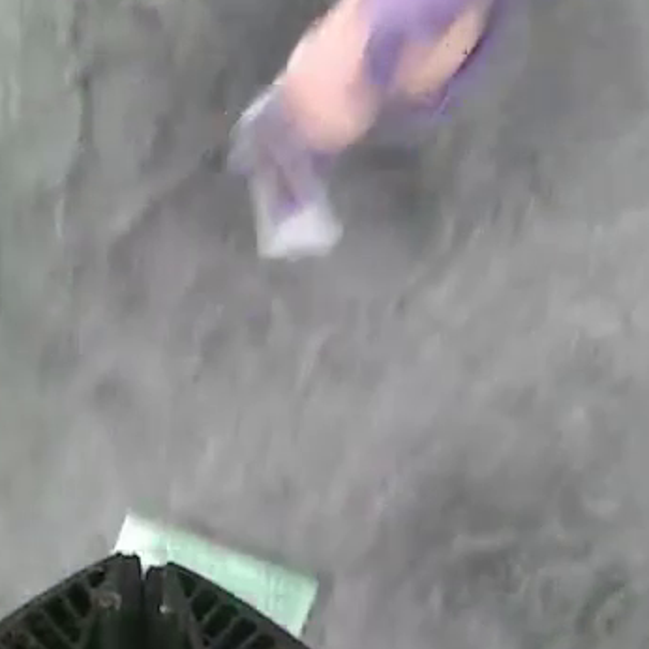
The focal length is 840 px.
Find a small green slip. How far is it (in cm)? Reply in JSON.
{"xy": [231, 567], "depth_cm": 25.2}
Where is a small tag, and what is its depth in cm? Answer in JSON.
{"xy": [287, 216], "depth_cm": 24.2}
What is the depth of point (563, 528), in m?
0.259
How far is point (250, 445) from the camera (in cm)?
24.8
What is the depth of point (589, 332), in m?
0.252
